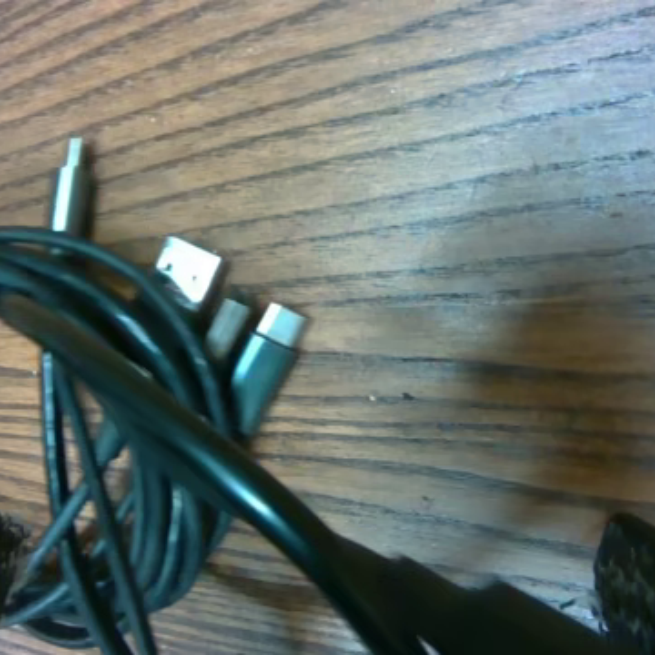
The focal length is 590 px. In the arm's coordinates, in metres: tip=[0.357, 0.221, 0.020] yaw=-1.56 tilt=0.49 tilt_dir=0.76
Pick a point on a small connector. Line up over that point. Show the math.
Small connector: at (268, 355)
Spot straight below the gripper: (361, 484)
Gap right in the image ≈ -0.020 m
Gap up in the image ≈ 0.026 m
Image right, in the arm's axes = (cos(yaw), sin(yaw)) = (cos(-1.56), sin(-1.56)) = (0.011, -1.000)
Image up, in the arm's axes = (-sin(yaw), cos(yaw)) = (1.000, 0.011)
Move = gap right × image right + gap up × image up = -0.020 × (0.011, -1.000) + 0.026 × (1.000, 0.011) = (0.026, 0.020) m
New position = tip + move = (0.357, 0.221) + (0.026, 0.020) = (0.383, 0.241) m
Length of the move = √(0.026² + 0.020²) = 0.033 m
Already lined up (within 0.02 m)? 0.033 ≥ 0.02, so no
